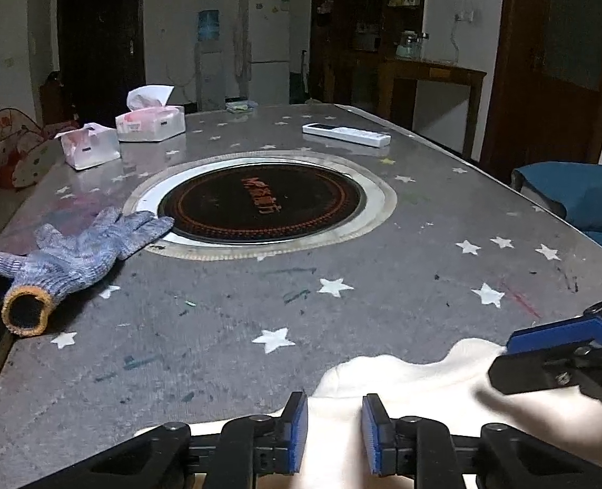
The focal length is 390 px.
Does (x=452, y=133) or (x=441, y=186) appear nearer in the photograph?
(x=441, y=186)

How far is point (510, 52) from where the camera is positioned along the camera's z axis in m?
1.929

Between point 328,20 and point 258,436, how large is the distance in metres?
4.924

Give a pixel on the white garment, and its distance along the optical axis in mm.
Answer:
(416, 385), 176 mm

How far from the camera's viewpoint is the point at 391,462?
0.288 ft

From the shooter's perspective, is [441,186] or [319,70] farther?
[319,70]

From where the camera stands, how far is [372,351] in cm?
22.4

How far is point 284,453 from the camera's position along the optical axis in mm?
92

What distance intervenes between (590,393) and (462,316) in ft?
0.469

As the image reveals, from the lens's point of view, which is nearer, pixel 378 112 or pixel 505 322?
pixel 505 322

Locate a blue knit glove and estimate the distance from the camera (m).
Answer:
[68,258], 0.298 m

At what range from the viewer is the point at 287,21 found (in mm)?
4013

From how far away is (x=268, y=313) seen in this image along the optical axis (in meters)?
0.259

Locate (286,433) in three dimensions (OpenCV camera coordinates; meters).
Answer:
(-0.005, 0.052, 0.099)

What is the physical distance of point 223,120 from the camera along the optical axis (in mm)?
825

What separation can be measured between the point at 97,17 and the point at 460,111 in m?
4.089

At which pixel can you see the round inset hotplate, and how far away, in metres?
(260, 202), 0.431 metres

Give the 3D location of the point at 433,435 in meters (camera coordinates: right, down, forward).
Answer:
(0.033, 0.047, 0.085)

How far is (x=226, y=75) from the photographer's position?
443.2 centimetres

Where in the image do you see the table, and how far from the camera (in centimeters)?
(385, 273), 30.1 centimeters

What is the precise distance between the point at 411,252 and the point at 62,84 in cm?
482.7

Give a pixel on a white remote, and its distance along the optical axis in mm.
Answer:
(345, 134), 646 mm
